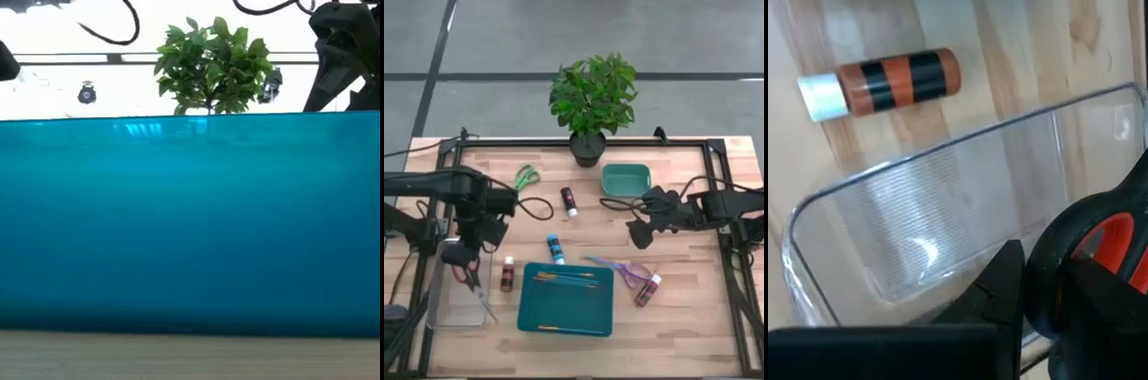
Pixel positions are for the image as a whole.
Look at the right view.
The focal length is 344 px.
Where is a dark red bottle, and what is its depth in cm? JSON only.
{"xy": [882, 81], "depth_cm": 21.2}
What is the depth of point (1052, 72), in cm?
30.8
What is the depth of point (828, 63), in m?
0.223
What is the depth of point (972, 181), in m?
0.298
